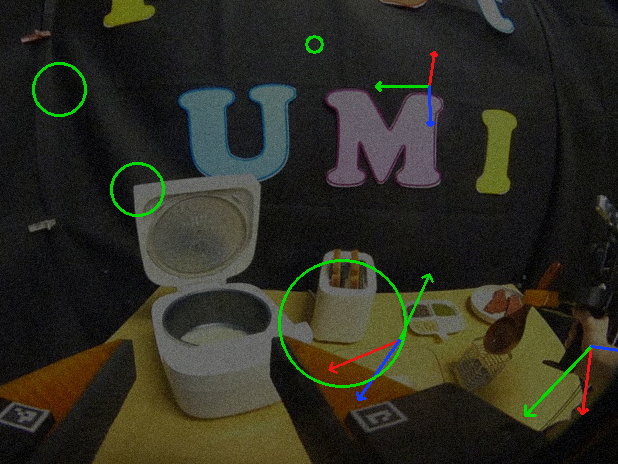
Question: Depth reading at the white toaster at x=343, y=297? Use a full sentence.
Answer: From the lens, the white toaster at x=343, y=297 is about 655 millimetres away.

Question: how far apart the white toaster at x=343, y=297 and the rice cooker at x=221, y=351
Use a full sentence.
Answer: The direct distance between the white toaster at x=343, y=297 and the rice cooker at x=221, y=351 works out to 304 millimetres.

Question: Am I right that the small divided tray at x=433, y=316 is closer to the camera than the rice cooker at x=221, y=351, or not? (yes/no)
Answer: no

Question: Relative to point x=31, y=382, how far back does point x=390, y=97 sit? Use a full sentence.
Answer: In this image, point x=390, y=97 is behind point x=31, y=382 by roughly 745 millimetres.

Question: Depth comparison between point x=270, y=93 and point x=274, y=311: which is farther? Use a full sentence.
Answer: Comparing how far point x=270, y=93 and point x=274, y=311 are from the camera, the farther is point x=270, y=93.

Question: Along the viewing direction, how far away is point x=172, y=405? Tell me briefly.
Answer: Point x=172, y=405 is at a depth of 463 millimetres.

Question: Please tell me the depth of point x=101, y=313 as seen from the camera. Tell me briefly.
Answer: The depth of point x=101, y=313 is 975 millimetres.

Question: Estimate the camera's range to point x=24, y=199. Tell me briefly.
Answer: The distance between the lens and point x=24, y=199 is 671 millimetres.

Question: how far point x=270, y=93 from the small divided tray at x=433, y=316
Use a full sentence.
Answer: The segment joining point x=270, y=93 and the small divided tray at x=433, y=316 has a length of 820 millimetres.

